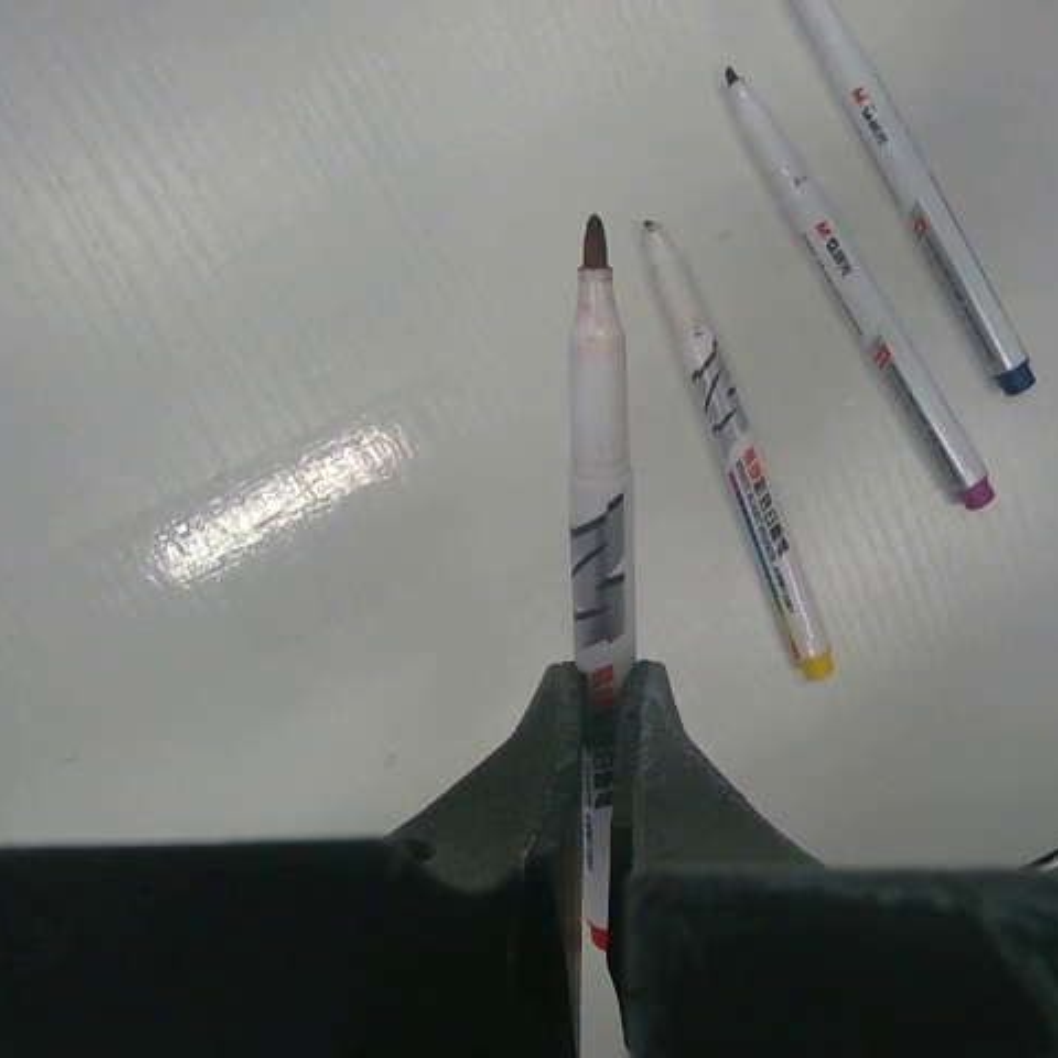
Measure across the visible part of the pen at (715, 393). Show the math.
Real size ~ 13.0 cm
Opposite edges: (649, 220), (824, 677)
Size in pixels = sqrt((824 - 649)**2 + (677 - 220)**2) = 489 px
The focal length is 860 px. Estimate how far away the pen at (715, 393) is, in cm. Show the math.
Distance = focal length * real size / size in pixels = 860 * 13.0 / 489 = 22.9 cm
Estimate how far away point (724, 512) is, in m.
0.233
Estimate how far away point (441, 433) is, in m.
0.219
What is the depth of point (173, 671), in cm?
22.0
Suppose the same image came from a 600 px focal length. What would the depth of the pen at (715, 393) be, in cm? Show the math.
Distance = focal length * real size / size in pixels = 600 * 13.0 / 489 = 16.0 cm
